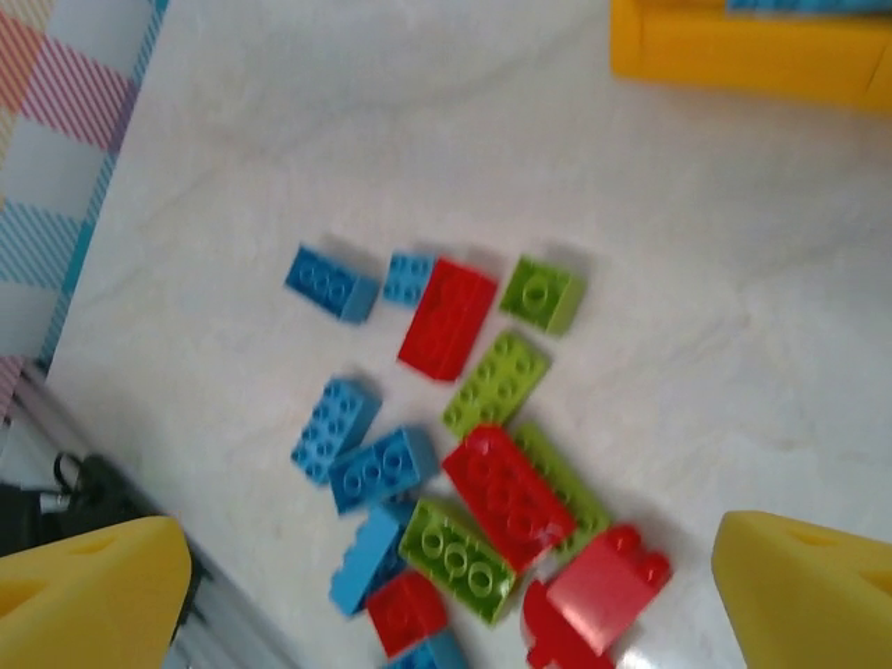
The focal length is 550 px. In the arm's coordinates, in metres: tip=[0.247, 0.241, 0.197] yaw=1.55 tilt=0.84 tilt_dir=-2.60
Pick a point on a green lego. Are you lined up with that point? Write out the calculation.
Green lego: pixel (441, 547)
Where the gripper would land if it went straight down: (659, 488)
Gap right in the image ~ -0.105 m
Gap up in the image ~ -0.030 m
Image right, in the arm's axes = (cos(yaw), sin(yaw)) = (cos(1.55), sin(1.55)) = (0.021, 1.000)
Image up, in the arm's axes = (-sin(yaw), cos(yaw)) = (-1.000, 0.021)
Move = gap right * image right + gap up * image up = -0.105 * (0.021, 1.000) + (-0.030) * (-1.000, 0.021) = (0.028, -0.106) m
Goal = tip + move = (0.247, 0.241) + (0.028, -0.106) = (0.275, 0.135) m
Length of the move = sqrt(0.028**2 + (-0.106)**2) = 0.110 m
Lined up (within 0.02 m)? 0.110 >= 0.02, so no
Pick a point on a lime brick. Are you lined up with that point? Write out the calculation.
Lime brick: pixel (544, 293)
Where the gripper would land if it went straight down: (659, 488)
Gap right in the image ~ -0.042 m
Gap up in the image ~ 0.094 m
Image right, in the arm's axes = (cos(yaw), sin(yaw)) = (cos(1.55), sin(1.55)) = (0.021, 1.000)
Image up, in the arm's axes = (-sin(yaw), cos(yaw)) = (-1.000, 0.021)
Move = gap right * image right + gap up * image up = -0.042 * (0.021, 1.000) + 0.094 * (-1.000, 0.021) = (-0.095, -0.040) m
Goal = tip + move = (0.247, 0.241) + (-0.095, -0.040) = (0.152, 0.201) m
Length of the move = sqrt((-0.095)**2 + (-0.040)**2) = 0.103 m
Lined up (within 0.02 m)? 0.103 >= 0.02, so no
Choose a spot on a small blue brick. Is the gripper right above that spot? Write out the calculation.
Small blue brick: pixel (324, 279)
Where the gripper would land if it went straight down: (659, 488)
Gap right in the image ~ -0.191 m
Gap up in the image ~ 0.129 m
Image right, in the arm's axes = (cos(yaw), sin(yaw)) = (cos(1.55), sin(1.55)) = (0.021, 1.000)
Image up, in the arm's axes = (-sin(yaw), cos(yaw)) = (-1.000, 0.021)
Move = gap right * image right + gap up * image up = -0.191 * (0.021, 1.000) + 0.129 * (-1.000, 0.021) = (-0.133, -0.188) m
Goal = tip + move = (0.247, 0.241) + (-0.133, -0.188) = (0.114, 0.053) m
Length of the move = sqrt((-0.133)**2 + (-0.188)**2) = 0.230 m
Lined up (within 0.02 m)? 0.230 >= 0.02, so no
